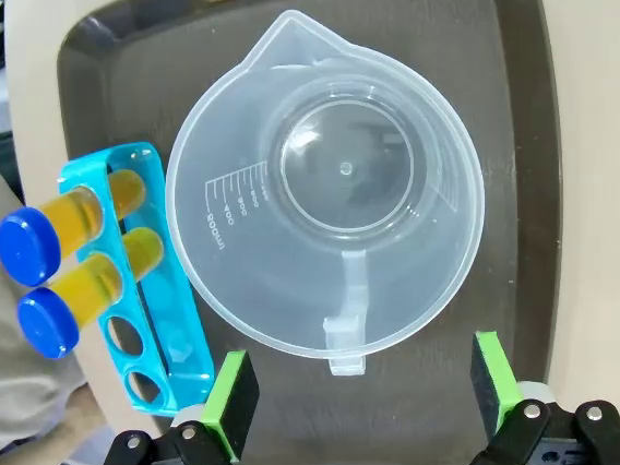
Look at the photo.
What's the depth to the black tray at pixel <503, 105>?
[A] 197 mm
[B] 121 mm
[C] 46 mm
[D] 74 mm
A
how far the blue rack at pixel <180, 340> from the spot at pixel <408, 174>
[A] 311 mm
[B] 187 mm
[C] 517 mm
B
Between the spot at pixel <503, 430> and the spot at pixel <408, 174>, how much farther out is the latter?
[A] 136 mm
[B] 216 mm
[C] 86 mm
A
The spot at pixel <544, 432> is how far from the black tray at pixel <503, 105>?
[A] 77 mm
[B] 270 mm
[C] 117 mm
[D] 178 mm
D
